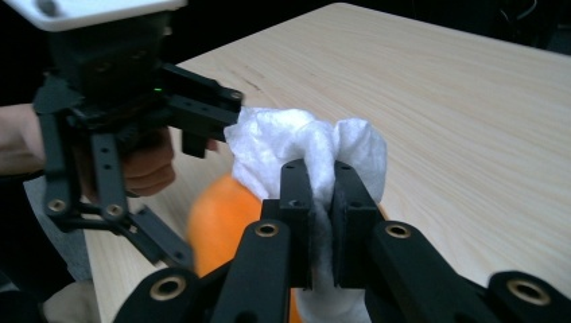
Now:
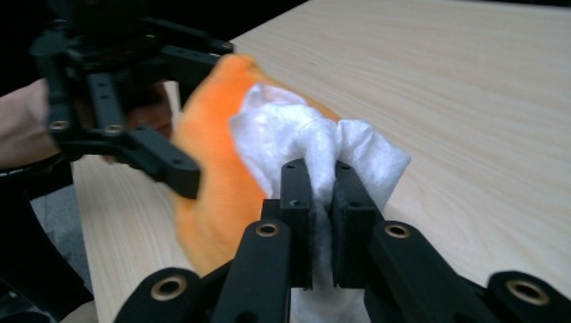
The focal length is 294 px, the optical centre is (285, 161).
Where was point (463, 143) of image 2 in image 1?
[444, 164]
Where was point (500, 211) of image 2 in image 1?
[469, 228]
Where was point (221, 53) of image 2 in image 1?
moved
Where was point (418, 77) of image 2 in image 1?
[408, 98]
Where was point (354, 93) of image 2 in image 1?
[349, 107]
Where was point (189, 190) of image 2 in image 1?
moved
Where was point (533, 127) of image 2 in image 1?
[505, 155]
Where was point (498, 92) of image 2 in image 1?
[478, 119]
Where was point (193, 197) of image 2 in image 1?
moved
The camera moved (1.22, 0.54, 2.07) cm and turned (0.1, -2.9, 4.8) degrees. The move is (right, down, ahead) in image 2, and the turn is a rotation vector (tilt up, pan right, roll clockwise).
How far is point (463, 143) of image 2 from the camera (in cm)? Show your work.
Match in image 1: (444, 164)
Lens distortion: small
Corrected for the turn = (444, 164) rotated by (-0.1, 2.9, -4.8) degrees = (463, 150)
Disparity in y = 150 - 143 = 7 px, too small to triangulate
Depth ≈ 25.1 cm
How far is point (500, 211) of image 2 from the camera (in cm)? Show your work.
Match in image 1: (469, 228)
Lens distortion: small
Corrected for the turn = (469, 228) rotated by (-0.1, 2.9, -4.8) degrees = (496, 214)
Disparity in x = 496 - 500 = -4 px, too small to triangulate
Depth ≈ 20.2 cm
